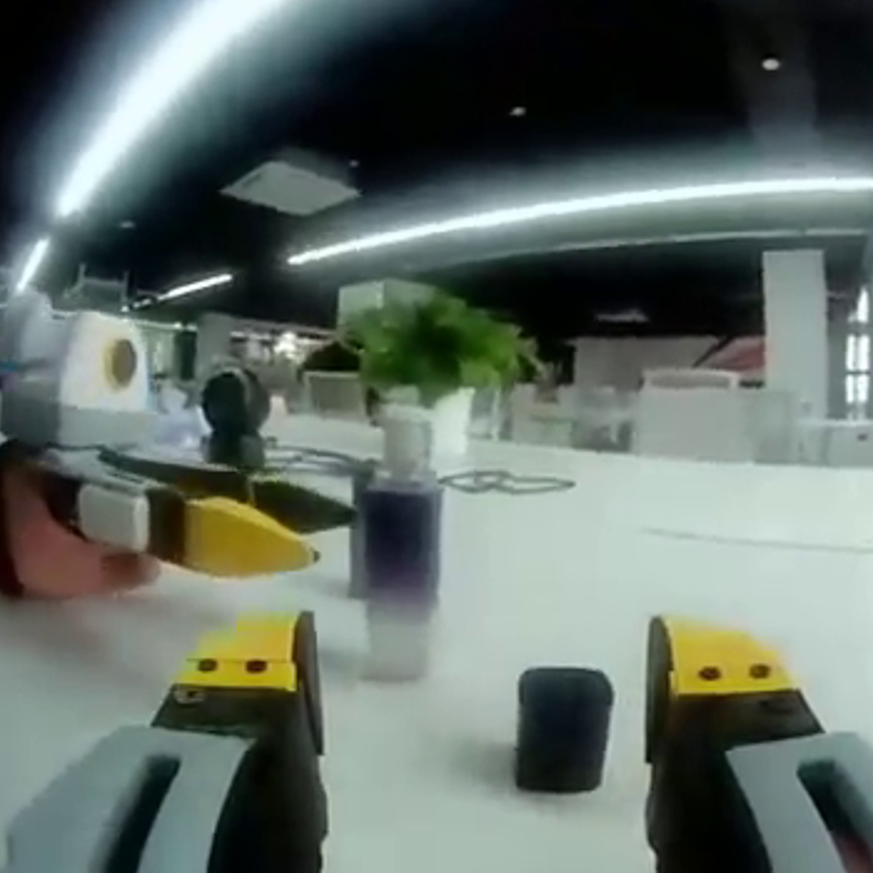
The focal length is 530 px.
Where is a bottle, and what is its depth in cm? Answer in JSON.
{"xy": [402, 500], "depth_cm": 20.1}
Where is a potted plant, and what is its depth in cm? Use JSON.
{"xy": [435, 350], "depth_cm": 95.8}
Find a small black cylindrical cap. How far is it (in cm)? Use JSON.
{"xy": [567, 702], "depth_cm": 13.6}
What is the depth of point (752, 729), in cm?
5.9
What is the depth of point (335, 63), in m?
2.697
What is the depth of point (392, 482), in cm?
20.6
